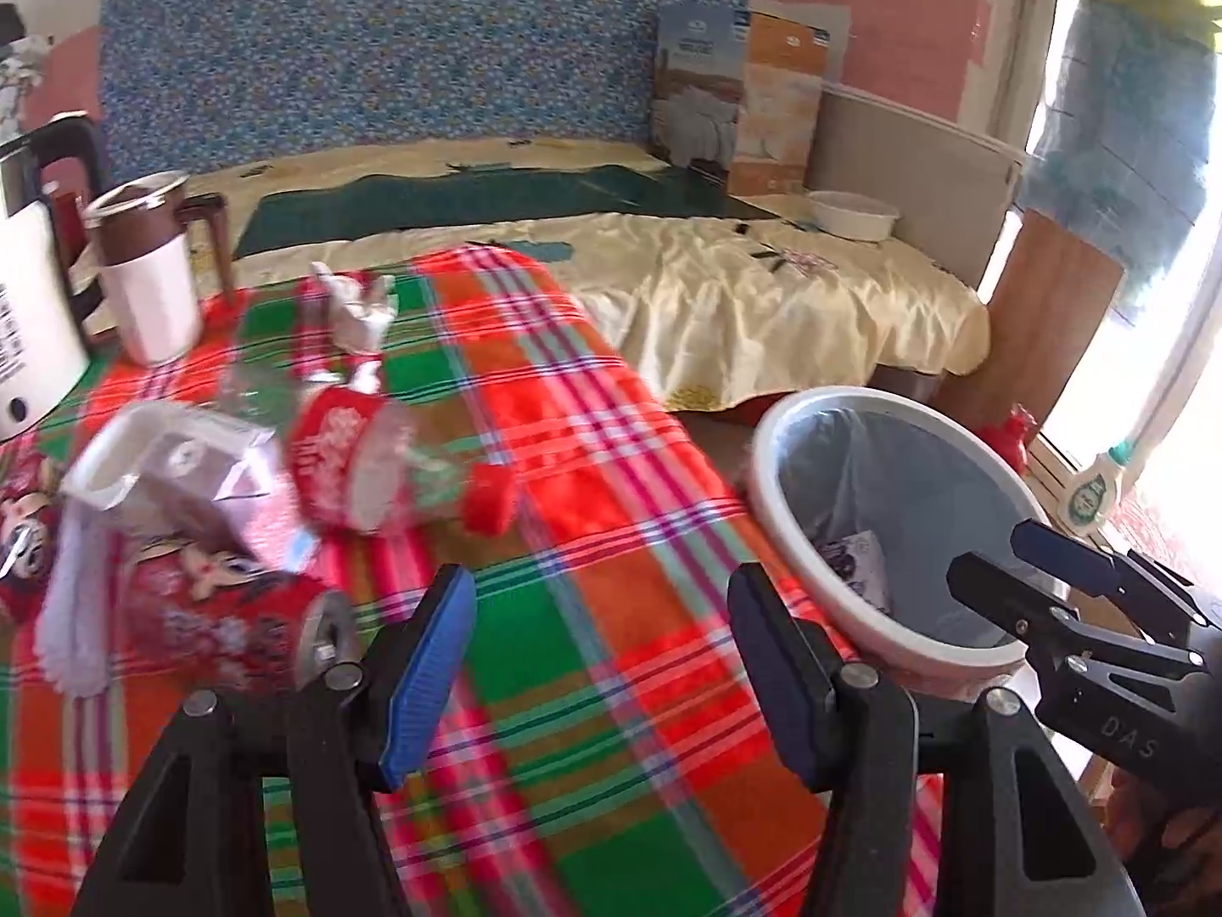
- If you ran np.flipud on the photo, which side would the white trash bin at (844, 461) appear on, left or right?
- Right
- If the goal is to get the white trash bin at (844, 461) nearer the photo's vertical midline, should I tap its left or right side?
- Right
